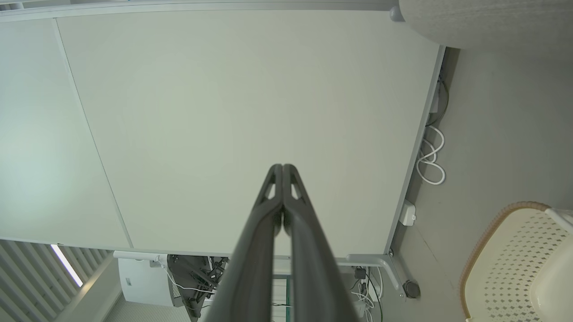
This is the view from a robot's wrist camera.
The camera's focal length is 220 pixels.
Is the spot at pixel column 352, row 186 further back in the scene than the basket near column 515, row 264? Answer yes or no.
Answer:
yes
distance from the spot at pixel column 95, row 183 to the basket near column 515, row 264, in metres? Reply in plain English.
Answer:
The distance from the spot at pixel column 95, row 183 to the basket near column 515, row 264 is 1.294 metres.
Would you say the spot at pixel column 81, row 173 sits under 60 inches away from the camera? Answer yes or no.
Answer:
yes
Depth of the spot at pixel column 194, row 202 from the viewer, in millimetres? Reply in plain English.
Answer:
From the lens, the spot at pixel column 194, row 202 is about 881 millimetres away.
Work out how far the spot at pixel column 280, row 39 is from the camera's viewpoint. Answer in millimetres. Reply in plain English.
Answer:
Measured from the camera, the spot at pixel column 280, row 39 is 626 millimetres away.
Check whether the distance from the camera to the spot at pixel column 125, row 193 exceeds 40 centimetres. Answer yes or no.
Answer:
yes
